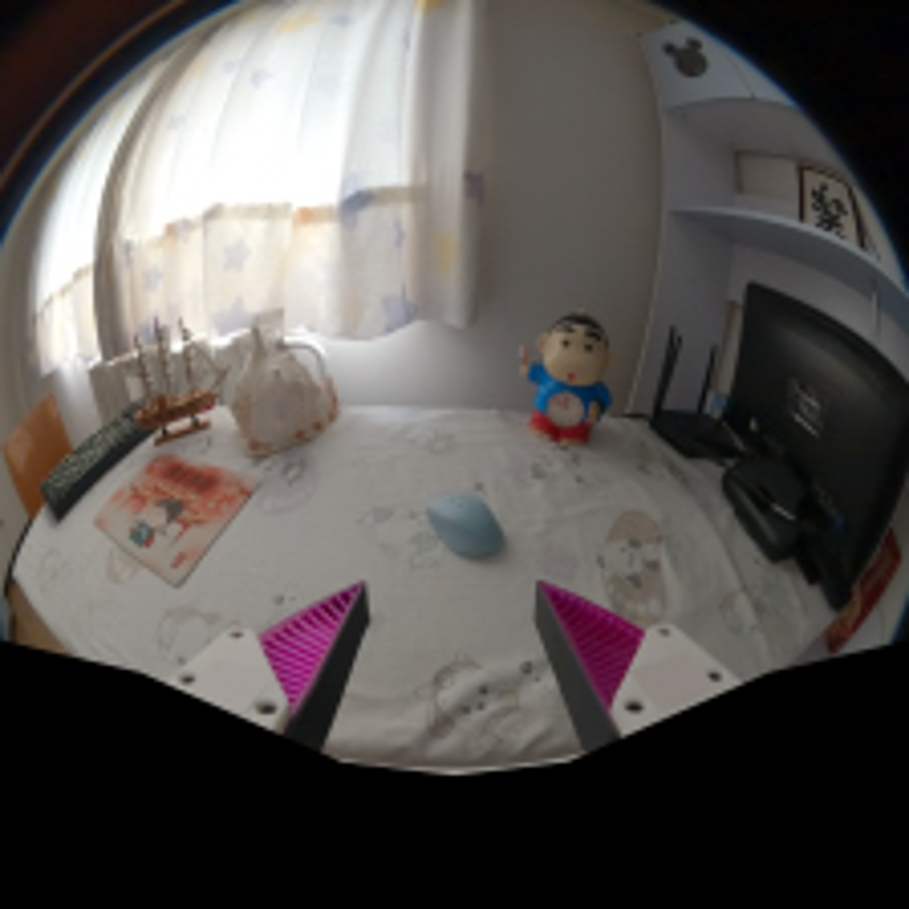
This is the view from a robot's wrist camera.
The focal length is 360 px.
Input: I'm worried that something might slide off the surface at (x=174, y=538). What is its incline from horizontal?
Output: approximately 2°
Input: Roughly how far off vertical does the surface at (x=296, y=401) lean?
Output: approximately 6°
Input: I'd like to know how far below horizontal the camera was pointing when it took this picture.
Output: approximately 33°
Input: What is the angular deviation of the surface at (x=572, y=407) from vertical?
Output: approximately 2°
